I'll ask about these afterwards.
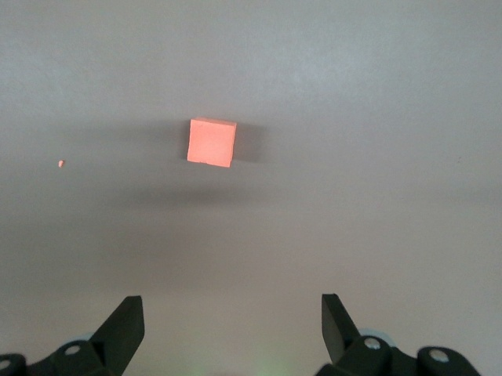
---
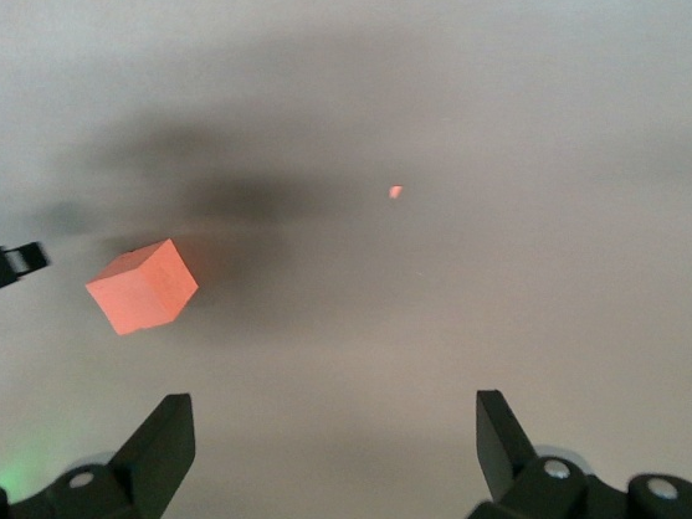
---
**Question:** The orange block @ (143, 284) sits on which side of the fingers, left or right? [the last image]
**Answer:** left

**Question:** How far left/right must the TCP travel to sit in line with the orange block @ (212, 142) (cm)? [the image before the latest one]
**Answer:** left by 4.4 cm

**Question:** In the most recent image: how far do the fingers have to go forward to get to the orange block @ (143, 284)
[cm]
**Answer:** 24.8 cm

